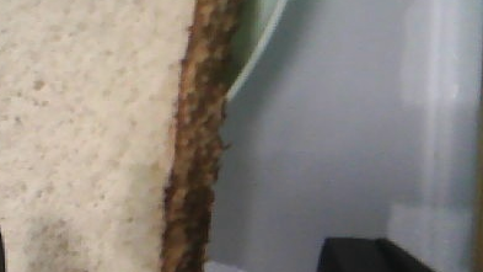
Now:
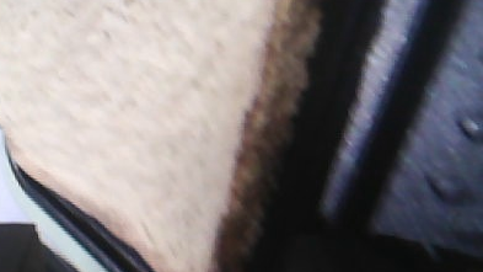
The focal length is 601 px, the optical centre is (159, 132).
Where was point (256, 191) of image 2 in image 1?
moved
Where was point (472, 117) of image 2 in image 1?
out of view
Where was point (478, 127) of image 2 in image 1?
out of view
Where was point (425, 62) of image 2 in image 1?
out of view
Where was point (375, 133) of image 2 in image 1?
out of view
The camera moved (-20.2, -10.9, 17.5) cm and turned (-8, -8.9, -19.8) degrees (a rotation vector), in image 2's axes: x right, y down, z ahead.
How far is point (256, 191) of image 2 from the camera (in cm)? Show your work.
In image 1: it moved, so can't triangulate
Depth ~ 12.8 cm
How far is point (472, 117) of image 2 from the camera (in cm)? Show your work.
In image 1: out of view, so can't triangulate
Depth ~ 10.5 cm
